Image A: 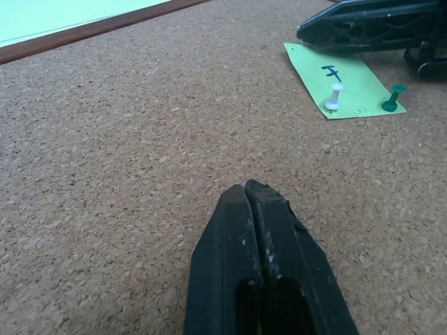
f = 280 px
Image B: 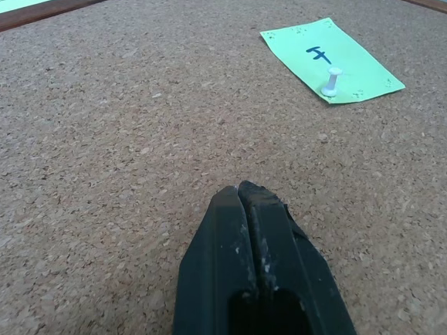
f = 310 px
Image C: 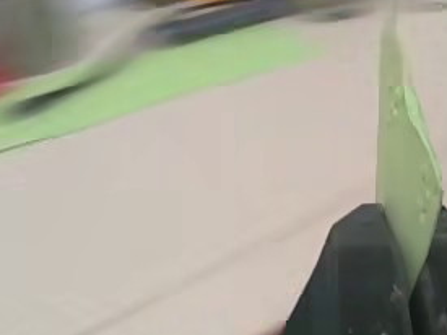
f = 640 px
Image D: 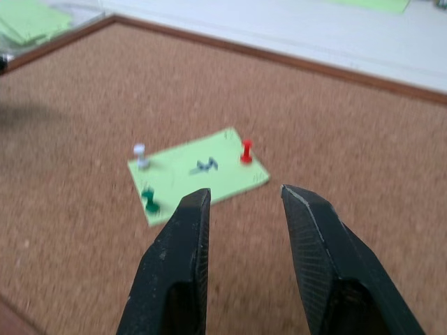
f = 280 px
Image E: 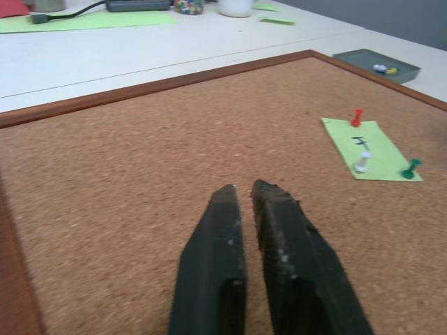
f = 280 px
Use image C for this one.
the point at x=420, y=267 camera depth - 0.069m
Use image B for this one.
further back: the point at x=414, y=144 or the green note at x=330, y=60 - the green note at x=330, y=60
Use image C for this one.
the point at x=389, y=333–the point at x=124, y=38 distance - 0.530m
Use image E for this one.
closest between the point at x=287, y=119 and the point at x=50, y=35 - the point at x=287, y=119
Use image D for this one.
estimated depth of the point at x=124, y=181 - 0.167m
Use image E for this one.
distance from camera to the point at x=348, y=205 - 0.160m
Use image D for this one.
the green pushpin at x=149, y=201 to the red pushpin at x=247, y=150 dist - 0.067m
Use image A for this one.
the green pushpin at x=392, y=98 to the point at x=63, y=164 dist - 0.168m
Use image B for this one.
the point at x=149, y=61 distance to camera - 0.164m
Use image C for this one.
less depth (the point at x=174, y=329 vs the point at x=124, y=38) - the point at x=174, y=329
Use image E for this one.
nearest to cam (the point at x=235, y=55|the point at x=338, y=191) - the point at x=338, y=191
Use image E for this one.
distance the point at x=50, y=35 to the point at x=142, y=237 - 0.351m
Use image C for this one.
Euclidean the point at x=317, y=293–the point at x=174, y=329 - 0.201m
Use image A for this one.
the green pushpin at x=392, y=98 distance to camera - 0.147m
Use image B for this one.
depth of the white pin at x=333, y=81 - 0.152m
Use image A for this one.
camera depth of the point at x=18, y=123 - 0.134m
